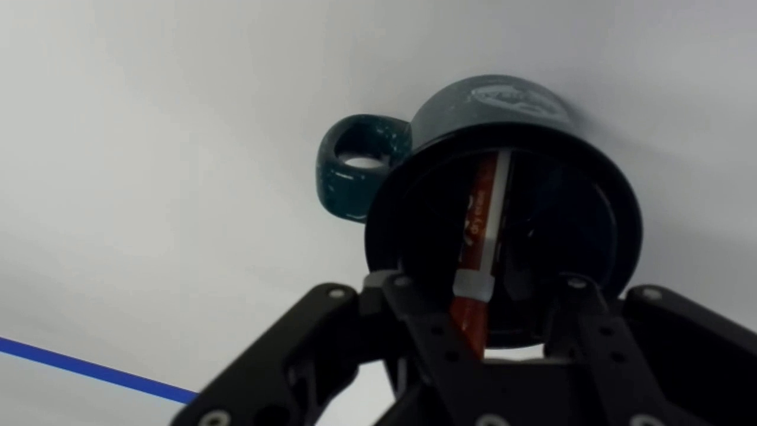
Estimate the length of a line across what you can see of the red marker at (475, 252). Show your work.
Physical size ≈ 1.5 cm
Opposite edges: (461, 251), (494, 255)
Size in the image = √((494 − 461)² + (255 − 251)²) = 33 px
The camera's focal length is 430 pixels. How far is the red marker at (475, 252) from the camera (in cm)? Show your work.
Distance from the camera = focal length × physical size / size in the image = 430 × 1.5 / 33 = 19.5 cm
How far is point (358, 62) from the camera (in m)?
0.22
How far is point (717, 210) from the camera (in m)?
0.24
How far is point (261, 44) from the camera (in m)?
0.23
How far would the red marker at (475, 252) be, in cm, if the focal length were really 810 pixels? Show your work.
Distance from the camera = focal length × physical size / size in the image = 810 × 1.5 / 33 = 36.8 cm
